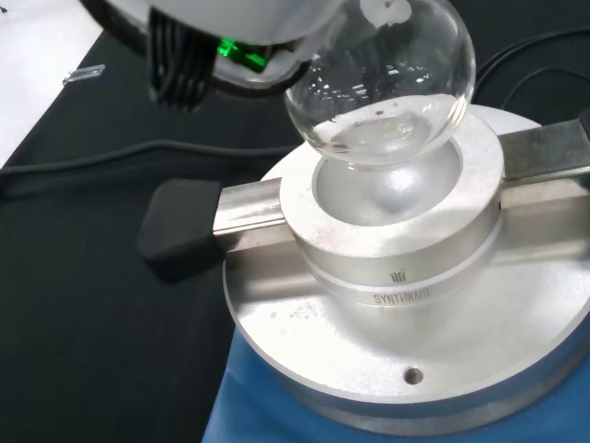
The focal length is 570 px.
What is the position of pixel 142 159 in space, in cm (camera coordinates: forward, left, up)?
(46.2, 12.3, 5.1)

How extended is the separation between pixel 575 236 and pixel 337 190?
0.08 m

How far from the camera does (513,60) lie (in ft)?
1.37

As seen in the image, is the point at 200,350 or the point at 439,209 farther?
the point at 200,350

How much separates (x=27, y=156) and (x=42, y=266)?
15.9 centimetres

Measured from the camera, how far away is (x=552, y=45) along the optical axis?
417 mm

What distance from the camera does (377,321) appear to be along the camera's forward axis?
7.56 inches

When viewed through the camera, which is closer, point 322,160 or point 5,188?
point 322,160

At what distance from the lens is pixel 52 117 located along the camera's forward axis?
0.56 meters

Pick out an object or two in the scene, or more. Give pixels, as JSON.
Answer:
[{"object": "round-bottom flask", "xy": [384, 78]}]

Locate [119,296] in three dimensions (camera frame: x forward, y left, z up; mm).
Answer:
(364, 111, -47)

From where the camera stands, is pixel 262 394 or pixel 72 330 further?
pixel 72 330

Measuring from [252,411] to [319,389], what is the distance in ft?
0.15

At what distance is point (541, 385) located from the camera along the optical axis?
18.4 cm

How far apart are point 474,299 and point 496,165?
44 mm

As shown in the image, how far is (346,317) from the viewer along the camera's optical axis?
196 millimetres

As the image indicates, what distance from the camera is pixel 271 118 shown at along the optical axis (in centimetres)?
45.2

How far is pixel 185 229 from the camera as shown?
8.46 inches
